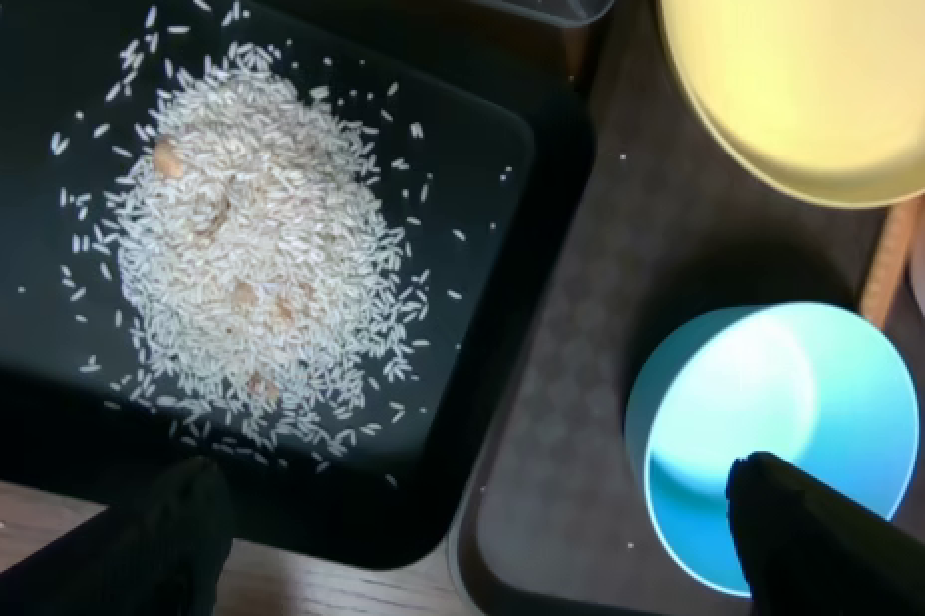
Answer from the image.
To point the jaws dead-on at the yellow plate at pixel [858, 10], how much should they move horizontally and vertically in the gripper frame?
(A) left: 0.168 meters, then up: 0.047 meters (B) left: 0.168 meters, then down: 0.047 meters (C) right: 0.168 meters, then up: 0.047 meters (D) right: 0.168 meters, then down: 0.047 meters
(C) right: 0.168 meters, then up: 0.047 meters
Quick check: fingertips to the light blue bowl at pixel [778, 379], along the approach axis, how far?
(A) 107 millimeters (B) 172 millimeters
(B) 172 millimeters
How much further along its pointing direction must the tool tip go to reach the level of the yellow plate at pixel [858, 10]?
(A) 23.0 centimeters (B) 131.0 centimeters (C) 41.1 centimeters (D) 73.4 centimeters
(A) 23.0 centimeters
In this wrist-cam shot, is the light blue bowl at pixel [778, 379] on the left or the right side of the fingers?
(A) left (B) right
(B) right
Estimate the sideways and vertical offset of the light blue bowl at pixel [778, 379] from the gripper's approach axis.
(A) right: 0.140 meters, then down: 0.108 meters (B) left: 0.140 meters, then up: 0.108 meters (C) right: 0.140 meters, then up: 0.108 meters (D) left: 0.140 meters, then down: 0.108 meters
(A) right: 0.140 meters, then down: 0.108 meters
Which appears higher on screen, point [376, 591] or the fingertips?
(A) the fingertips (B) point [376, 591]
(A) the fingertips
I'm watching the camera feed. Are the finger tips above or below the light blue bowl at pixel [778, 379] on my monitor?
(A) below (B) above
(A) below
